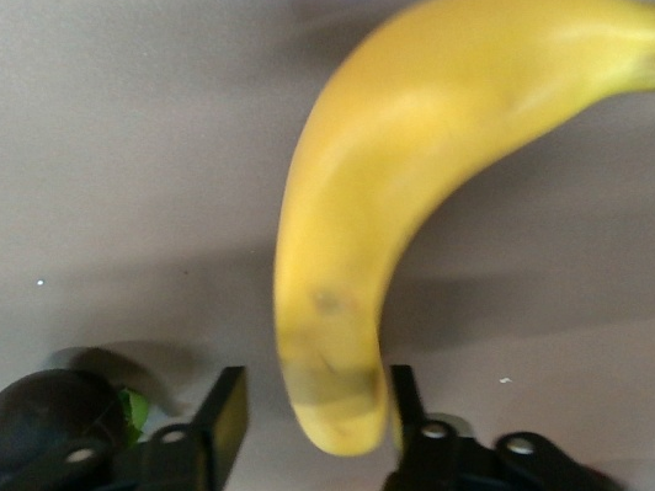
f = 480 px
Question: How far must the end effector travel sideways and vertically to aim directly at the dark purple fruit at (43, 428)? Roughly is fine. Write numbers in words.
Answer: left: ten centimetres; down: two centimetres

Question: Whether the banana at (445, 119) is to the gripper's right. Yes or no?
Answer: yes

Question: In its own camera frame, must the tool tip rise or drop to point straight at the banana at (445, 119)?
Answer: up

